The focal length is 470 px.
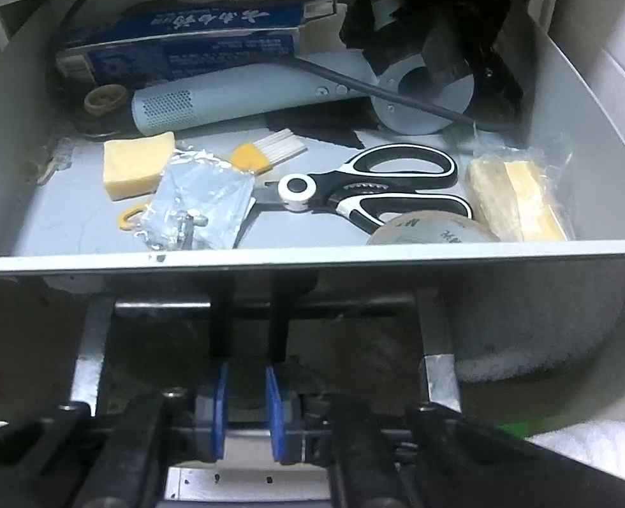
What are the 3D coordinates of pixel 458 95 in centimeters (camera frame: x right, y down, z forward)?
(10.6, -11.2, 31.5)

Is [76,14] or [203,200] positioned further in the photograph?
[76,14]

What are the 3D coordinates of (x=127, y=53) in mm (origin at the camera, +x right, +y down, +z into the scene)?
(-144, -162, 337)

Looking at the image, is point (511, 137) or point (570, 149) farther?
point (511, 137)

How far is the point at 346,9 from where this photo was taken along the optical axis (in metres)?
0.319

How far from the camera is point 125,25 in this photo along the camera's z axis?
0.334 m

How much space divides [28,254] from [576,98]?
1.232 feet

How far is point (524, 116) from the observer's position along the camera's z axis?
12.67 inches

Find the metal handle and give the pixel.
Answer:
(437,371)

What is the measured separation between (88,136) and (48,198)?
68 mm

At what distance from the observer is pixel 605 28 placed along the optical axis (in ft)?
0.853

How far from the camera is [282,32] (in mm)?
322

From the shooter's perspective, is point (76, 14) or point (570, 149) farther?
point (76, 14)

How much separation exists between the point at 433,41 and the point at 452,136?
0.275 ft

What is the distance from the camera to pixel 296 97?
1.064 ft

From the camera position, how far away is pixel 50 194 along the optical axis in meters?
0.311

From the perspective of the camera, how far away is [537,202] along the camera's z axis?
27.4cm
